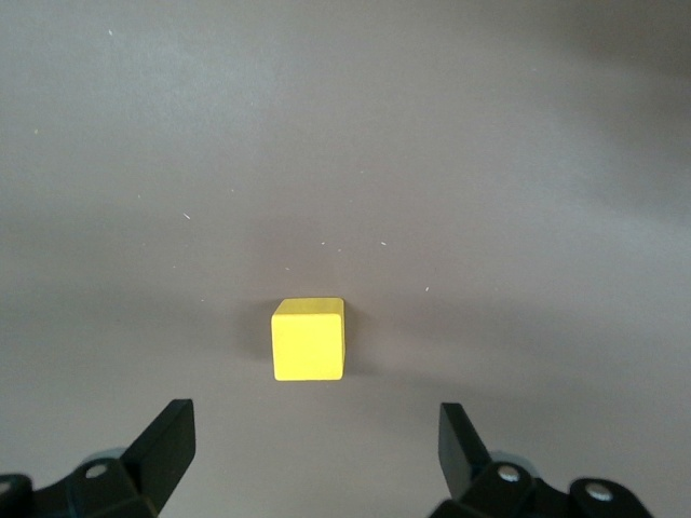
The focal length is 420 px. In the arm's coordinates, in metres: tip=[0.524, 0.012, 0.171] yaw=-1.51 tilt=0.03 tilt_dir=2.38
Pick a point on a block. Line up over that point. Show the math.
Block: at (308, 328)
Going straight down, the gripper lands at: (335, 323)
Error right in the image: about -0.019 m
Error up in the image: about -0.004 m
Image right, in the arm's axes = (cos(yaw), sin(yaw)) = (cos(-1.51), sin(-1.51)) = (0.061, -0.998)
Image up, in the arm's axes = (-sin(yaw), cos(yaw)) = (0.998, 0.061)
Move = error right * image right + error up * image up = -0.019 * (0.061, -0.998) + (-0.004) * (0.998, 0.061) = (-0.005, 0.019) m
Target = tip + move = (0.524, 0.012) + (-0.005, 0.019) = (0.519, 0.031) m
Length of the move = sqrt((-0.005)^2 + 0.019^2) = 0.01965 m
Lined up before moving (within 0.02 m)? 0.01965 < 0.02, so yes
